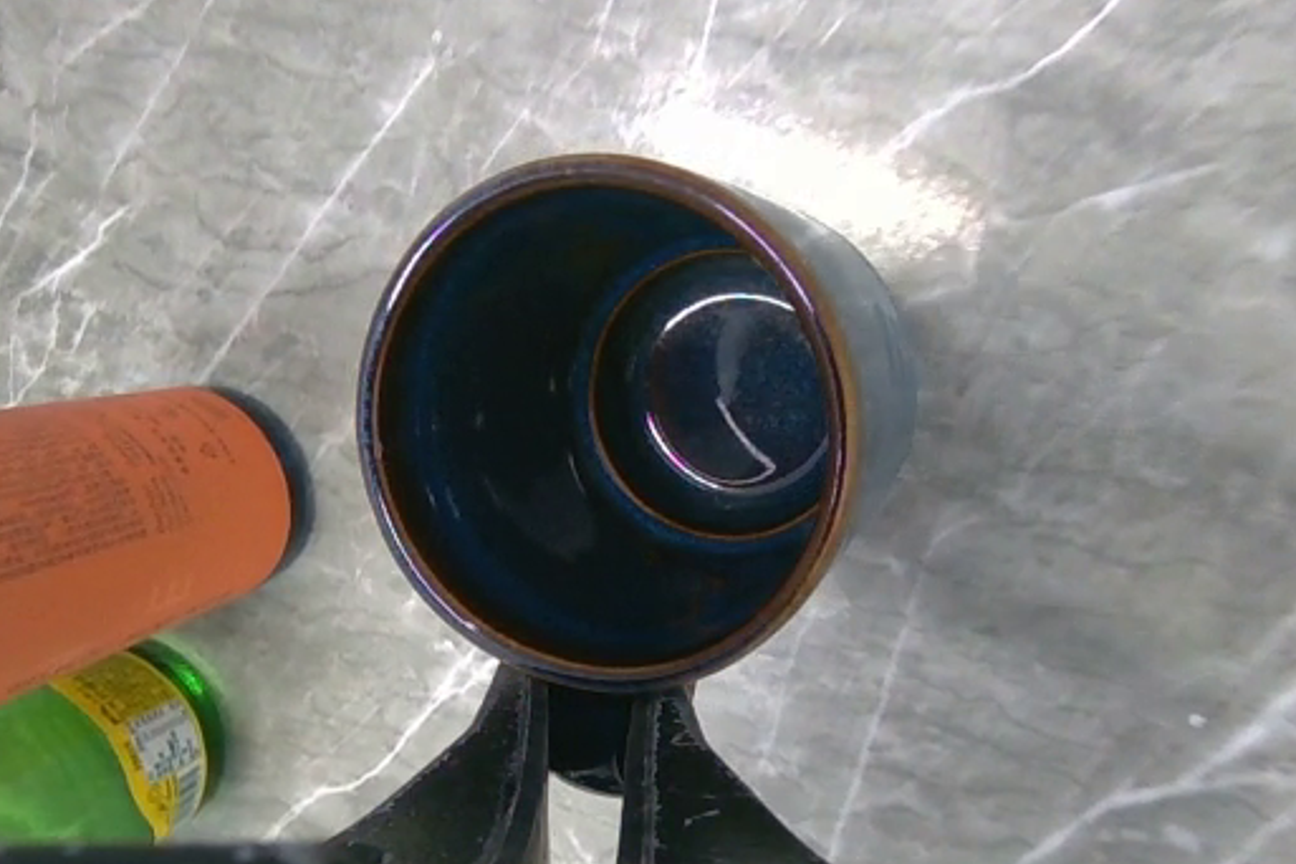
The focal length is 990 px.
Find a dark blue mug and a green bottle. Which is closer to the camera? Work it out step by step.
Dark blue mug: at (640, 387), depth ≈ 17.4 cm
Green bottle: at (107, 754), depth ≈ 24.0 cm
Comparison: 17.4 < 24.0
Closer to the camera: dark blue mug
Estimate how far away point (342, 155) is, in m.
0.234
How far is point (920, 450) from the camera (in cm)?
21.9
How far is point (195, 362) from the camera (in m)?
0.258
